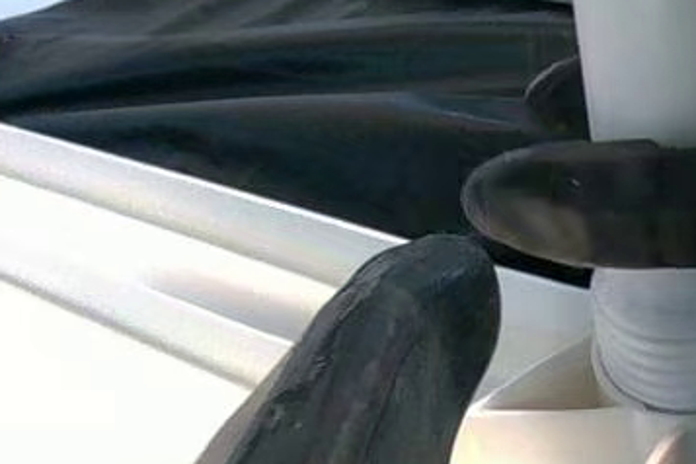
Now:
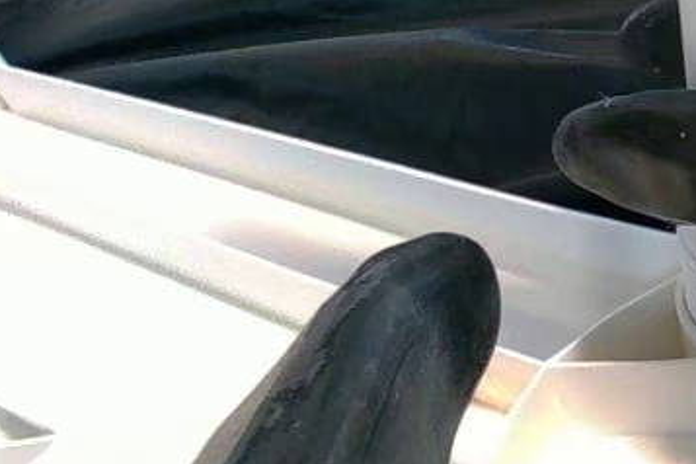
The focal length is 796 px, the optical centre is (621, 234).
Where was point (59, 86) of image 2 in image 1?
[5, 132]
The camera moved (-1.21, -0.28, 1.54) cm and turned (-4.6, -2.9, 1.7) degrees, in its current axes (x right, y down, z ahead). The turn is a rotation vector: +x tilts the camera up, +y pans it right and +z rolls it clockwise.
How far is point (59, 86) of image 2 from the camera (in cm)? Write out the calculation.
Same point in image 1: (5, 132)
Lens distortion: small
Without the rotation = (5, 132) rotated by (4.6, 2.9, -1.7) degrees = (56, 89)
Parallax in x = 56 - 59 = -3 px, too small to triangulate
Depth by eye ≈ 34.7 cm
